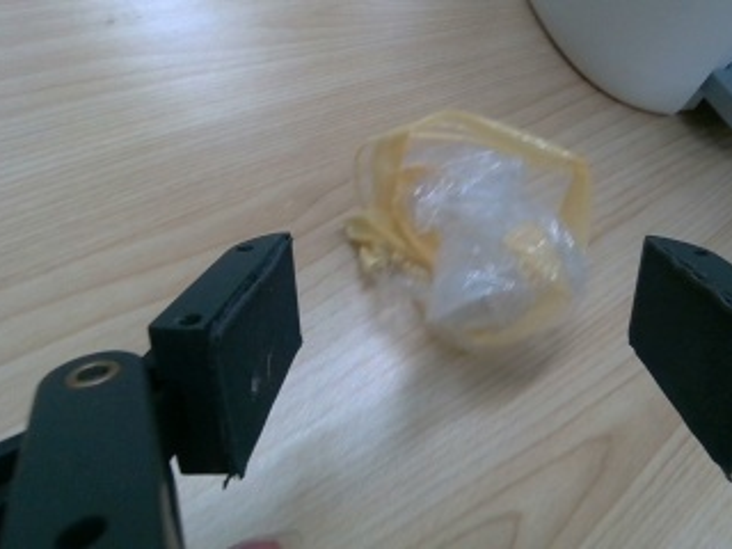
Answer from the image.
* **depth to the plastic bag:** 154 mm
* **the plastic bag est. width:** 81 mm
